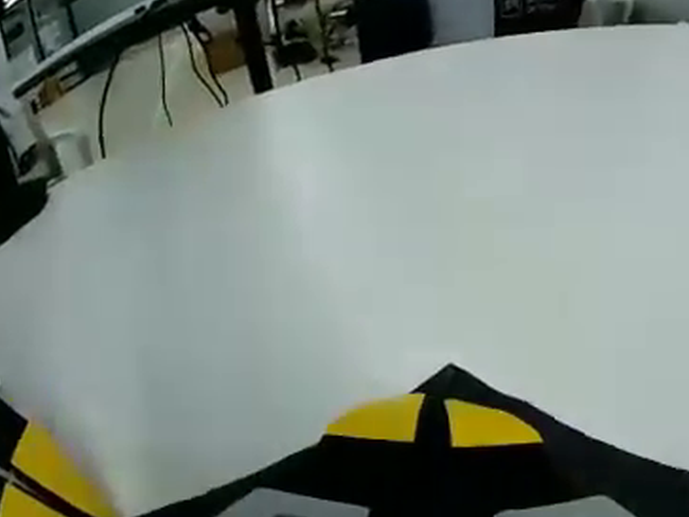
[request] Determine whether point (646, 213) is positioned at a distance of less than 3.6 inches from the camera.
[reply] No.
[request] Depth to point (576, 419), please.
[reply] About 4.3 inches.
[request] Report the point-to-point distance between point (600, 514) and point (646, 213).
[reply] About 7.0 inches.
